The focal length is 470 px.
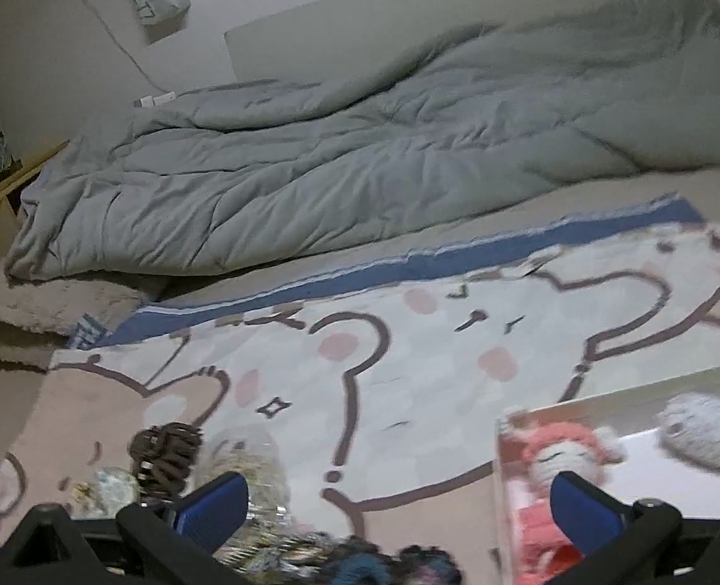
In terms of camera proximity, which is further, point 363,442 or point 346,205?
point 346,205

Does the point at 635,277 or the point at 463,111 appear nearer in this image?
the point at 635,277

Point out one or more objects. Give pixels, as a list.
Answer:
- white cardboard box [707, 507]

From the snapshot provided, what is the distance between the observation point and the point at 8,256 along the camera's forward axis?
64.8cm

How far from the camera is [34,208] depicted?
26.10 inches

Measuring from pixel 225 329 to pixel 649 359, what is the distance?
18.69 inches

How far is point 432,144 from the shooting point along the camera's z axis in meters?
0.72

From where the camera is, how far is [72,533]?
65 mm

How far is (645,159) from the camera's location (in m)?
0.65

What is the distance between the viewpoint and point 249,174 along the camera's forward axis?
76.8 cm

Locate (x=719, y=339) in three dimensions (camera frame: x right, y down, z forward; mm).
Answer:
(325, 31, 334)

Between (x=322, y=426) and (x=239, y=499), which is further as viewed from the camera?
(x=322, y=426)

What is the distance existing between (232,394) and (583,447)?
0.36 metres

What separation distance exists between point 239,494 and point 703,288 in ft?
1.56

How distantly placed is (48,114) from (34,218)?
0.77 m

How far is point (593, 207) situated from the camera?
24.15 inches

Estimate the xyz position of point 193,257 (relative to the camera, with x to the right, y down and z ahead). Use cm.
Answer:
(-27.2, -6.2, 73.4)

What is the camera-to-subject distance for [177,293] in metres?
0.81
